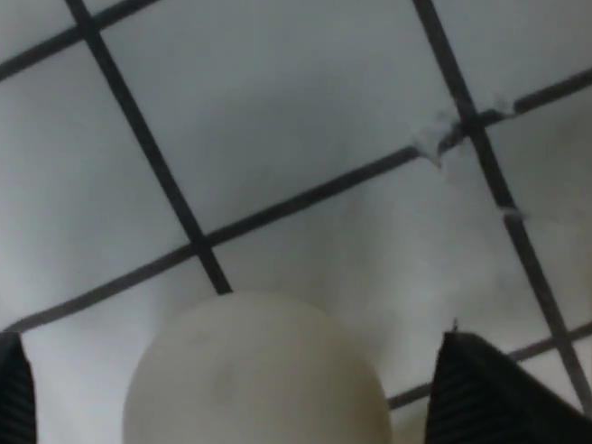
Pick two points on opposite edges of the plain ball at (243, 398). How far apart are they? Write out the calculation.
Actual size ≈ 3.7 cm
Endpoints: (126, 398), (385, 398)
Size in pixels = 385 − 126 = 259 px
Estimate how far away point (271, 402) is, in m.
0.106
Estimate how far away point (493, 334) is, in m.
0.135
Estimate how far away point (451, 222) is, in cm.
13.0
